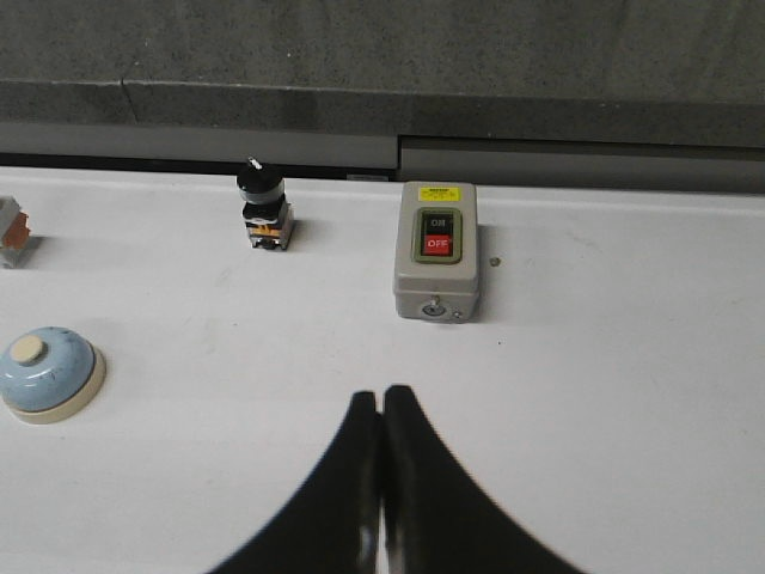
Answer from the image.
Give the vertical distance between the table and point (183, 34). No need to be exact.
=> 0.10 metres
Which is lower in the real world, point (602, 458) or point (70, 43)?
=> point (602, 458)
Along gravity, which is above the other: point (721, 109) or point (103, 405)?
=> point (721, 109)
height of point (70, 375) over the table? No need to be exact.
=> 0.03 metres
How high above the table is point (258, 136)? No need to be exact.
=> 0.05 metres
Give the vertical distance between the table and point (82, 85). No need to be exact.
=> 0.09 metres
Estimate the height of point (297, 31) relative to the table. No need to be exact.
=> 0.10 metres
